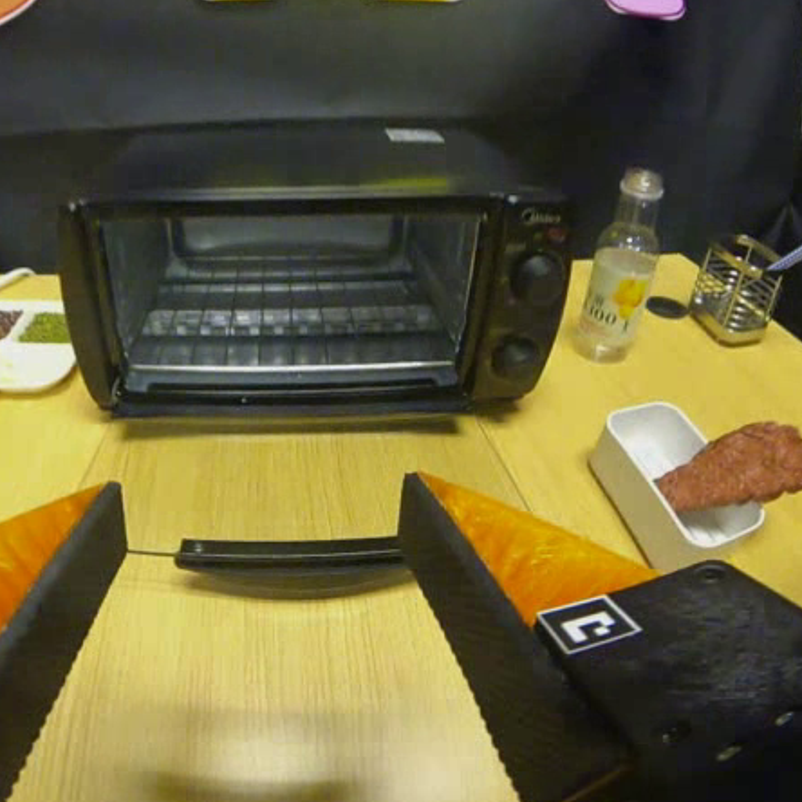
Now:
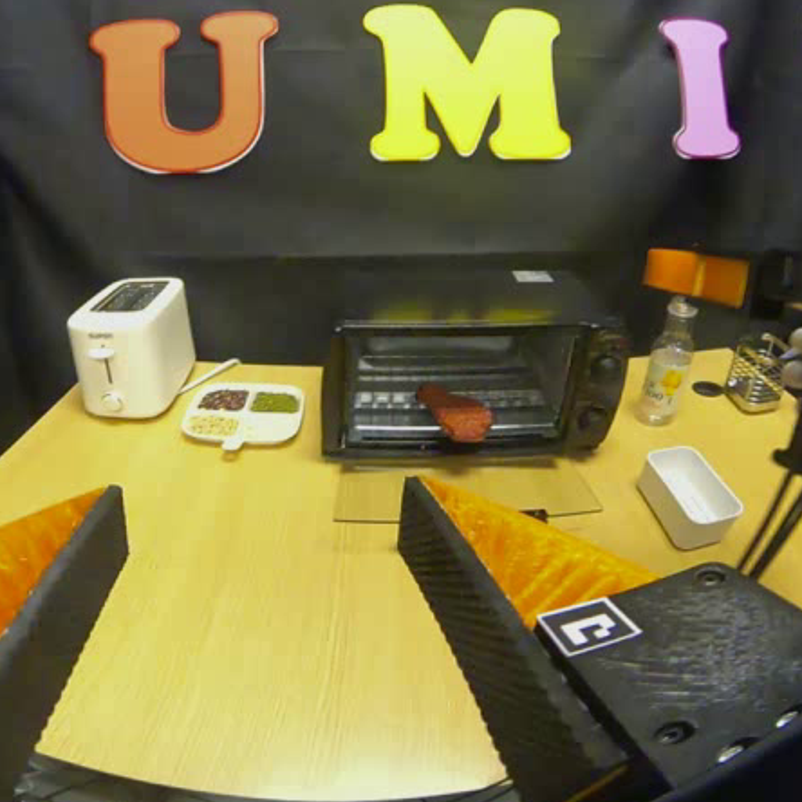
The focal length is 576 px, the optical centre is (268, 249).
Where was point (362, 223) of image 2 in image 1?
[187, 82]
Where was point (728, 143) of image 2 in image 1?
[671, 3]
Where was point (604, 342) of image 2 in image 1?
[530, 228]
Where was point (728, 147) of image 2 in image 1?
[671, 7]
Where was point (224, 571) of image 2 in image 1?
out of view
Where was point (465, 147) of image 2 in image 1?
out of view
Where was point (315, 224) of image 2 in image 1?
[119, 91]
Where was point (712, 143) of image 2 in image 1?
[651, 0]
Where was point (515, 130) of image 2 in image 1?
out of view
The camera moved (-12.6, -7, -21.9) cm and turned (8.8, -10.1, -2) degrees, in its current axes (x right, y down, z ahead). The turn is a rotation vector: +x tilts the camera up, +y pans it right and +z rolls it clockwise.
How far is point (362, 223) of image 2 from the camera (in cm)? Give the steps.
Same point in image 1: (187, 82)
Lens distortion: too large to triangulate
Estimated depth ≈ 90.1 cm
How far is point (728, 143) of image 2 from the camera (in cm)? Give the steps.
Same point in image 1: (671, 3)
Lens distortion: too large to triangulate
Estimated depth ≈ 77.0 cm
